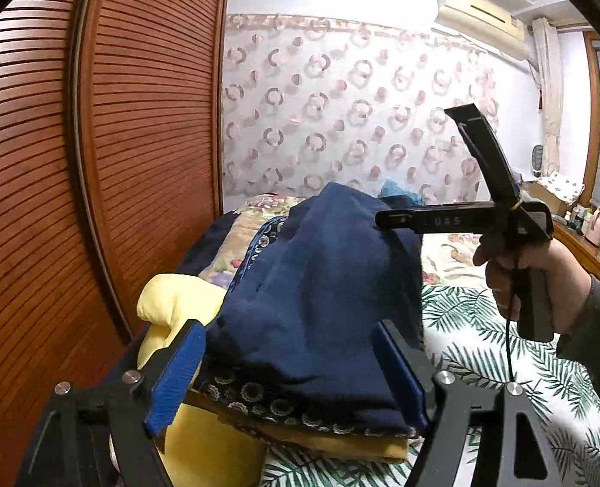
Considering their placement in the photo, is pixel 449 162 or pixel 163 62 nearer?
pixel 163 62

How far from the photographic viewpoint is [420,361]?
81 mm

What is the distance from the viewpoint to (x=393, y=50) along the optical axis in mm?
1464

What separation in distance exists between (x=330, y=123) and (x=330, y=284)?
1.860 metres

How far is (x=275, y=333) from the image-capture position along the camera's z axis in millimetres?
160

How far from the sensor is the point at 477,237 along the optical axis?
124.6cm

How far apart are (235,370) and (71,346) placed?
1.726 ft

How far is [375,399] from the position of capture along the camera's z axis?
13.3cm

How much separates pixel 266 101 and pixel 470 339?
1.971 m

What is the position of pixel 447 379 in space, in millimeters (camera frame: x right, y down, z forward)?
(50, 44, 69)

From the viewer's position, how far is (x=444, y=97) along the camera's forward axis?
5.109 ft

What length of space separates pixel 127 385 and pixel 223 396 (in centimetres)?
10.0

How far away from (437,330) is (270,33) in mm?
2111

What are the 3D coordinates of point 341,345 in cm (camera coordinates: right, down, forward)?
(2.8, 6.7, 16.3)

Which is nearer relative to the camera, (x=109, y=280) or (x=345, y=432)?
(x=345, y=432)

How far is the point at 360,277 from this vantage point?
0.670 ft

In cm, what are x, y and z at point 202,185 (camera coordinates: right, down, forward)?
(-37.9, -22.9, 96.3)

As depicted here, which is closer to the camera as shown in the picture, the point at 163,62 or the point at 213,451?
the point at 213,451

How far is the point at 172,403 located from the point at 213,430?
211 millimetres

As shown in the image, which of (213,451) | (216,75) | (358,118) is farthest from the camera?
(358,118)

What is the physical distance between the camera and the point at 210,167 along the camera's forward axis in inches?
40.18

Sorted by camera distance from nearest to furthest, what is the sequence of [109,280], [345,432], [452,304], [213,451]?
1. [345,432]
2. [213,451]
3. [452,304]
4. [109,280]

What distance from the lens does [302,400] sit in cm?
13.7
